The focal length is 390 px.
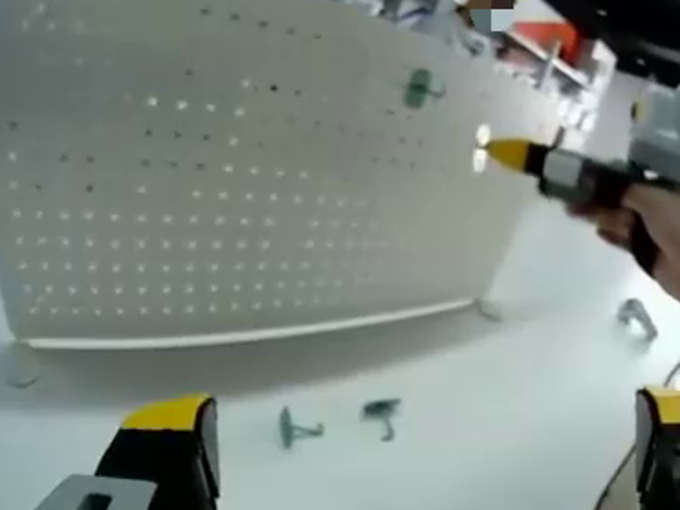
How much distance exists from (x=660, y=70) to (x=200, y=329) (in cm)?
579.1

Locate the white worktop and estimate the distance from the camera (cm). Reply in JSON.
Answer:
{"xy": [451, 501], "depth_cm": 30.3}

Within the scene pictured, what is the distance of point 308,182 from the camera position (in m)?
0.384

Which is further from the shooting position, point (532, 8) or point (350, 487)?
point (532, 8)

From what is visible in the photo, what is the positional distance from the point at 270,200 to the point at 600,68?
5.149 meters

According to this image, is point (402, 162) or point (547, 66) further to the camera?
point (547, 66)

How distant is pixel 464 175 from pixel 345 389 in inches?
12.00

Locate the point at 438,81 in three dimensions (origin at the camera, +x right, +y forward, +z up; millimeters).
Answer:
(103, 385, 189)

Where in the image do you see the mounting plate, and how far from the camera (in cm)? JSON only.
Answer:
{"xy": [233, 171], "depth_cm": 34.2}

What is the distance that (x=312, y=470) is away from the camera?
316 millimetres

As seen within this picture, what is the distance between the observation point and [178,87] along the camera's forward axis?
0.916ft

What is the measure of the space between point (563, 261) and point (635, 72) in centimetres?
486.0

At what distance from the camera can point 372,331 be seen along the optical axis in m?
0.528

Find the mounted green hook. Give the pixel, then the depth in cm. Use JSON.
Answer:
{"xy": [418, 90], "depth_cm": 38.1}

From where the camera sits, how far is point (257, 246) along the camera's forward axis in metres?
0.396

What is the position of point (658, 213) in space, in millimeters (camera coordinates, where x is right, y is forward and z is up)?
(215, 200, 24)

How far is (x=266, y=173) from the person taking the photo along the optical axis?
0.358 m

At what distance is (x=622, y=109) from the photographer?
3.775 metres

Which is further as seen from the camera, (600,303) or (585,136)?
(585,136)

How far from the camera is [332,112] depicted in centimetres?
35.4
